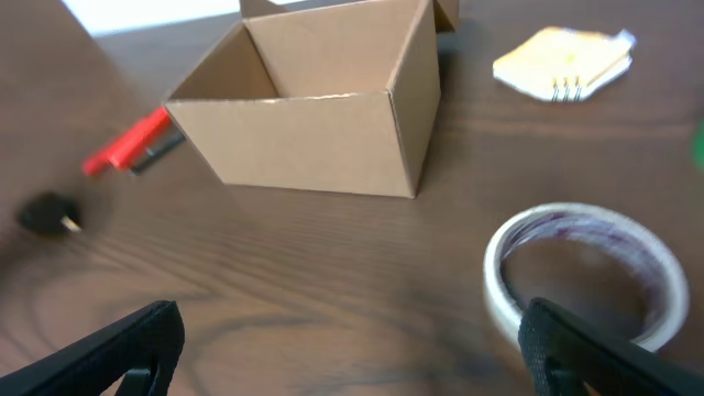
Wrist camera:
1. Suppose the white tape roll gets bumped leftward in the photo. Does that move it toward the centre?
yes
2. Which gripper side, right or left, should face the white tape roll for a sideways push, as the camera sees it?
right
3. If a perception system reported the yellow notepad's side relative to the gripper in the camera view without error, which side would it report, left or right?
right
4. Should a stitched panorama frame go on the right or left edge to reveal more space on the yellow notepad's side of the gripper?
right
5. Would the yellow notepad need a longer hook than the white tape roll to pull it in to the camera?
yes
